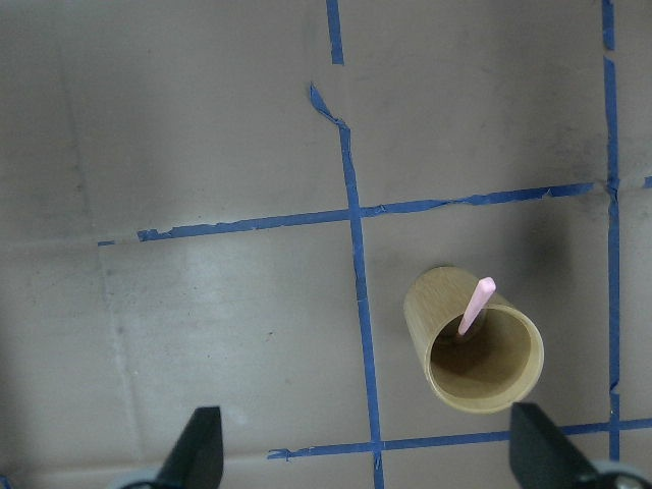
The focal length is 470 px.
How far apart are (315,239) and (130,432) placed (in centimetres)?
28.0

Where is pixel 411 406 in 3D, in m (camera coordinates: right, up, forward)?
(0.079, -0.166, 0.471)

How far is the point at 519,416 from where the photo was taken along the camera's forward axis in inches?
5.42

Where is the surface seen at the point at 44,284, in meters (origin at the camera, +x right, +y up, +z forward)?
(-0.284, -0.043, 0.463)

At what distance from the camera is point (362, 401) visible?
18.57 inches

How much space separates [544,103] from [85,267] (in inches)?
18.01

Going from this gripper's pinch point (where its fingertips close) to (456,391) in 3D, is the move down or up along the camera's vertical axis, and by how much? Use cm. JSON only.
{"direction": "down", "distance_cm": 5.1}

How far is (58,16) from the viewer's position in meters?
0.421

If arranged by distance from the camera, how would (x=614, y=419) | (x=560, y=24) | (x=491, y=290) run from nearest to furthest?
(x=491, y=290)
(x=560, y=24)
(x=614, y=419)

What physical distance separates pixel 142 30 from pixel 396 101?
0.237 metres

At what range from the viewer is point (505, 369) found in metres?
0.364

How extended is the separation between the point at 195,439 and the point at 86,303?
0.399 meters

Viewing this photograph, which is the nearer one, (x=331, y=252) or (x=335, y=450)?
(x=331, y=252)

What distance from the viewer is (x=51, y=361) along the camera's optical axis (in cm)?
47.6

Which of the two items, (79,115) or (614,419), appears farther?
(614,419)

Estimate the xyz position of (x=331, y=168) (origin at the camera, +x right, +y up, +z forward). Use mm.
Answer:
(0, 67, 436)

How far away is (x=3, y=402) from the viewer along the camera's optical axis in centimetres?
48.6

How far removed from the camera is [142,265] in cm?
45.7

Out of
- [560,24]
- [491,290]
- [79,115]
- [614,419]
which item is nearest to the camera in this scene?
[491,290]

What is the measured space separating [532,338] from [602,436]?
22.9 centimetres

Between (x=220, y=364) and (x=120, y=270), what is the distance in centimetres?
13.4

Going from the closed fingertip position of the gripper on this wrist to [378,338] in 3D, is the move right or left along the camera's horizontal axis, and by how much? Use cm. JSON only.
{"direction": "right", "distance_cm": 3.5}

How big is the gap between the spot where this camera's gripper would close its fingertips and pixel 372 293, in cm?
29.6

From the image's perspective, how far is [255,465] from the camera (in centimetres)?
48.7

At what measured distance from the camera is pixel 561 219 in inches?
17.17

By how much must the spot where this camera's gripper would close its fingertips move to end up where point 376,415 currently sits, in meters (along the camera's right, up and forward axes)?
(0.034, -0.115, 0.314)
